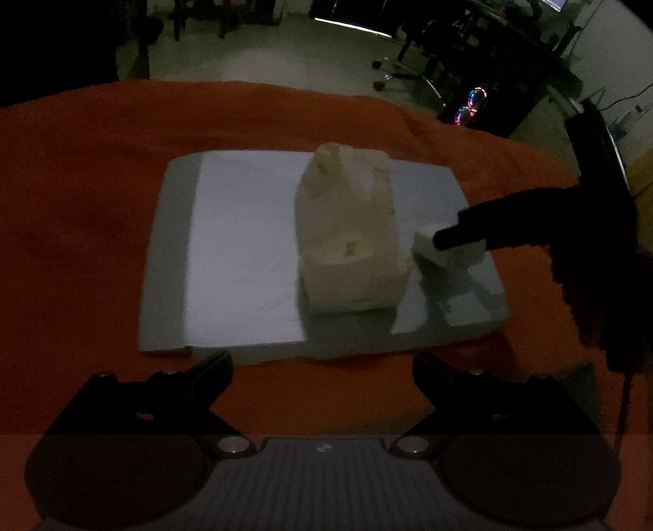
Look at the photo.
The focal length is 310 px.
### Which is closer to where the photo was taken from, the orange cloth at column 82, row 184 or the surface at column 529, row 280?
orange cloth at column 82, row 184

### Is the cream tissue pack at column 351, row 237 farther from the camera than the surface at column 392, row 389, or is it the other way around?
surface at column 392, row 389

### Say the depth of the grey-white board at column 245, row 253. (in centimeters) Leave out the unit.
28.4

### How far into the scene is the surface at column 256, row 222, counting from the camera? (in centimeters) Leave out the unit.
30.2

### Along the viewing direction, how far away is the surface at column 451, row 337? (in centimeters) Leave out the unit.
30.3

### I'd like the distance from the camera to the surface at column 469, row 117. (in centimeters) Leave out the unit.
103.6

